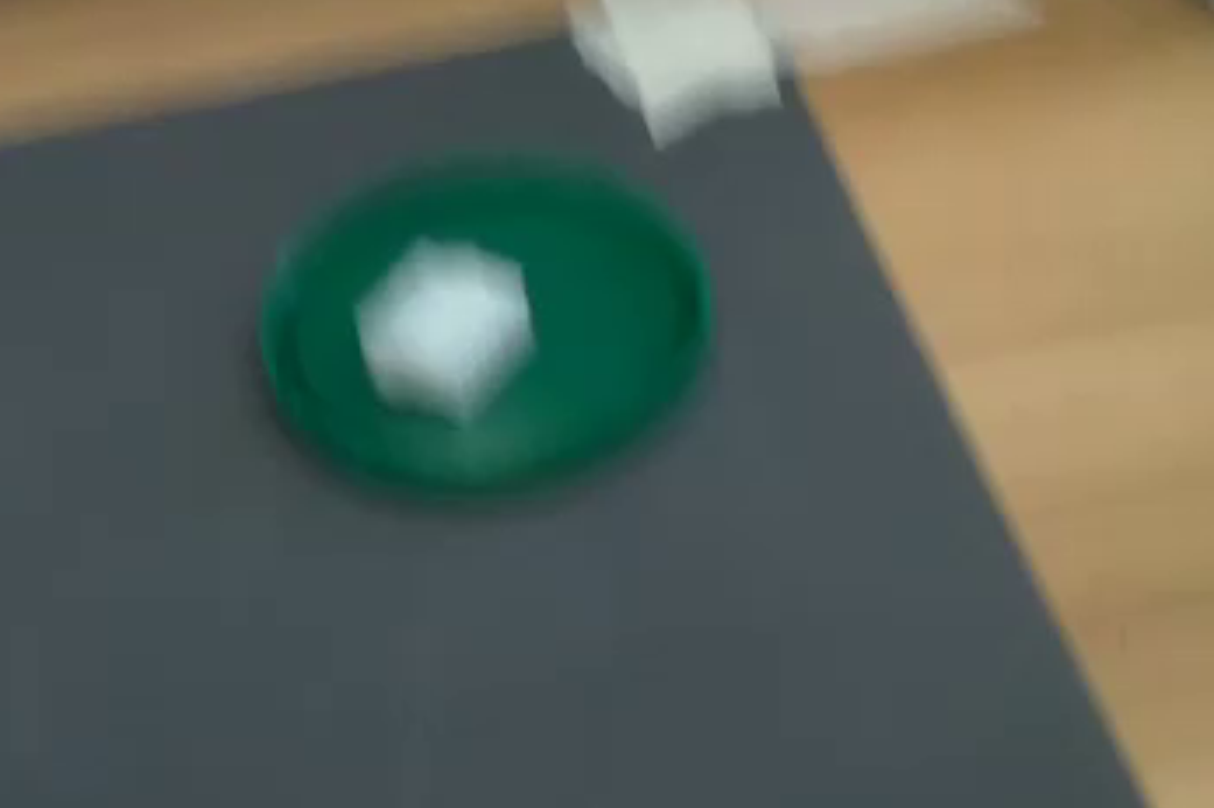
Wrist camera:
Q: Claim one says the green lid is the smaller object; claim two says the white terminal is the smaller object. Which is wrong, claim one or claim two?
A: Claim one
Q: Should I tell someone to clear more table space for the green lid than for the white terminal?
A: Yes
